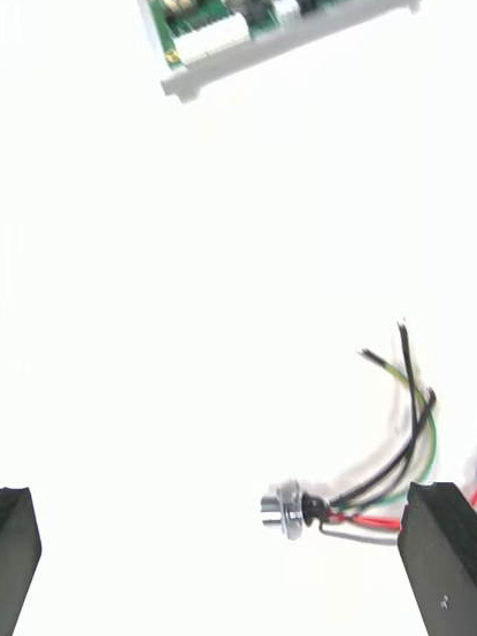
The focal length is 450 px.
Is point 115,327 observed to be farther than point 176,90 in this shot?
Yes

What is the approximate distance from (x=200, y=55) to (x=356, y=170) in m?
0.19

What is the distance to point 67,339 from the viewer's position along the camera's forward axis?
42.2 centimetres

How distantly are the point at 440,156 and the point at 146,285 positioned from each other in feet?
0.99

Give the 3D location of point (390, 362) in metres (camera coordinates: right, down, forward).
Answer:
(0.118, 0.034, 0.354)

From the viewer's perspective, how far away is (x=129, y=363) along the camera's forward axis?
399 mm

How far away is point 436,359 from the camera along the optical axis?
34.8 cm

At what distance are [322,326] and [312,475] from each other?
0.12 meters

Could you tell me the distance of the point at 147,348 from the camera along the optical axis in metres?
0.40

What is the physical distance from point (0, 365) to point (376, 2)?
17.25 inches

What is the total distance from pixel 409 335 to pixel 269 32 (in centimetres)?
25.1

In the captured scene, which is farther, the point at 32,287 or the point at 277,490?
the point at 32,287

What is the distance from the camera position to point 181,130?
49.5cm

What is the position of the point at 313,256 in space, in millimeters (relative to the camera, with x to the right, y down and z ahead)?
(67, -55, 403)

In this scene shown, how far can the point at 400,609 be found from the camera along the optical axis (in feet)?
0.97

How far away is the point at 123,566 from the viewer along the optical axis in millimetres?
338

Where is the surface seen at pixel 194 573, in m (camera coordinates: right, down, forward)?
(-0.031, 0.182, 0.327)

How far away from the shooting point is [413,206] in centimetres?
40.1

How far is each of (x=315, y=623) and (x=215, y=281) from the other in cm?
26.8

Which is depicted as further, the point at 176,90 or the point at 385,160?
the point at 385,160

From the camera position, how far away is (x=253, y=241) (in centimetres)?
42.1
